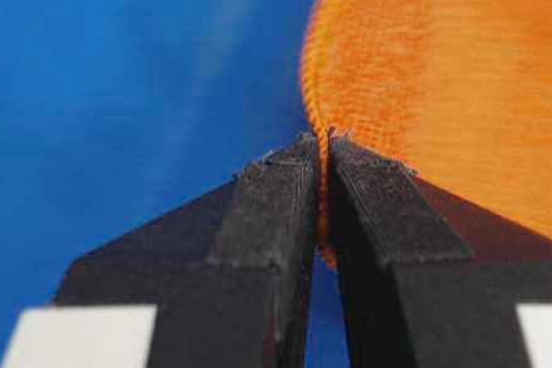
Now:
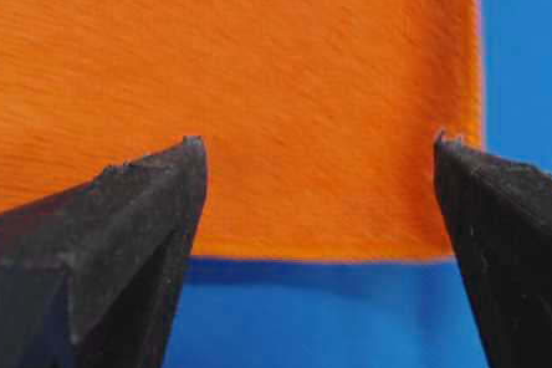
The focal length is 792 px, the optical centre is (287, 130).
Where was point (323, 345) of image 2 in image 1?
out of view
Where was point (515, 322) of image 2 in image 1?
on the gripper
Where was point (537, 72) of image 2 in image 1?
out of view
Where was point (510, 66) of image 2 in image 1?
out of view
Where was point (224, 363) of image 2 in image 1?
out of view
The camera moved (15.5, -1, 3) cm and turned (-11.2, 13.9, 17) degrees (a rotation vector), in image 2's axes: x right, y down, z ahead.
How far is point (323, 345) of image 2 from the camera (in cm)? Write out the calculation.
In image 1: out of view, so can't triangulate
Depth by eye ≈ 21.3 cm
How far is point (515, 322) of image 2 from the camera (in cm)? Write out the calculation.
In image 1: it moves with the camera, so can't triangulate
Depth by eye ≈ 12.7 cm
